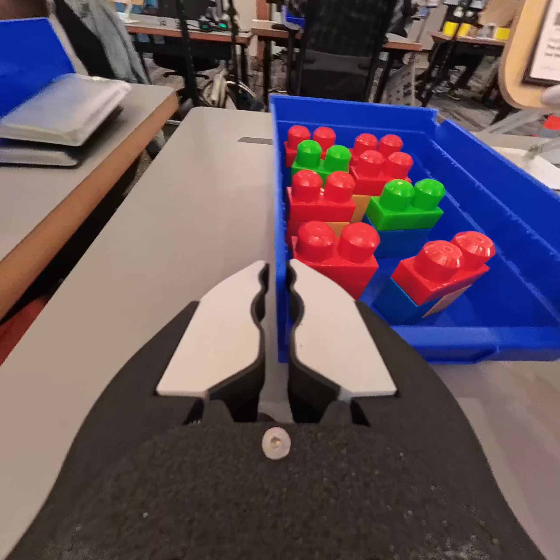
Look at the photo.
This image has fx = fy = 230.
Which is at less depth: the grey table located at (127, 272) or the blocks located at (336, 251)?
The blocks
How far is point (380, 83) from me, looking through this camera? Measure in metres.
Roughly 2.088m
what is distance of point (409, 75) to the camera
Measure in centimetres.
Roughly 184.9cm
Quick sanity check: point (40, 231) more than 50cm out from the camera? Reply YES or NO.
NO
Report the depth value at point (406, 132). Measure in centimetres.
Roughly 30.8cm
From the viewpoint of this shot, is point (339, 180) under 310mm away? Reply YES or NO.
YES
